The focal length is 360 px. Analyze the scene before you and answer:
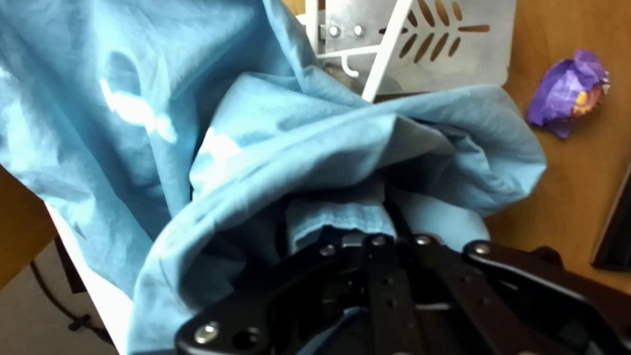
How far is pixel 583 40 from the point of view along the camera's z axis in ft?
0.943

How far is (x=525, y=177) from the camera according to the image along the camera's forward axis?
214mm

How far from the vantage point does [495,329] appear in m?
0.077

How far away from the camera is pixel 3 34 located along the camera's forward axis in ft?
0.563

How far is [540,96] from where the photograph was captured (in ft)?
0.926

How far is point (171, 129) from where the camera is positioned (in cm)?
18.5

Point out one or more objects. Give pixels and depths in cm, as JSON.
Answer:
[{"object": "purple wrapper", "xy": [567, 93], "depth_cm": 27.2}]

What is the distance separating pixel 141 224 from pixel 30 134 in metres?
0.065

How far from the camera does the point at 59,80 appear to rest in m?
0.190

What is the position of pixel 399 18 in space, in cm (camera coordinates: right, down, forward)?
(4.4, -8.8, 19.7)

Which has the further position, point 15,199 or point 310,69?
point 15,199

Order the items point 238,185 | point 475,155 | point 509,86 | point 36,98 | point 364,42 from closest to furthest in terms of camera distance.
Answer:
point 238,185
point 36,98
point 475,155
point 364,42
point 509,86

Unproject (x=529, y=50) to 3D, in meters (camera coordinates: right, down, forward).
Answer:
(0.162, -0.099, 0.278)

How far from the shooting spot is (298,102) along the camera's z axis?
0.191 metres

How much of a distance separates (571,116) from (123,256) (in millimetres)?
313

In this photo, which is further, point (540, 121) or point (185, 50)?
point (540, 121)

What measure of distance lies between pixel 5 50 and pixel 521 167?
27.3 cm

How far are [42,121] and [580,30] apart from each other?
0.366 metres
